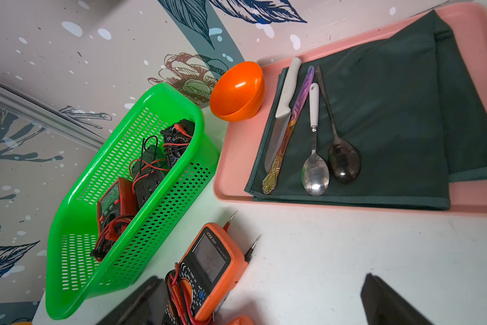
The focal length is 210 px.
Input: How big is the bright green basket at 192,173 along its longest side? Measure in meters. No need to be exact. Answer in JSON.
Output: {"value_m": 0.37}
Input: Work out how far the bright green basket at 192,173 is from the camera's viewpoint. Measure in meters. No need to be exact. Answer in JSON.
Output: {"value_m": 0.34}
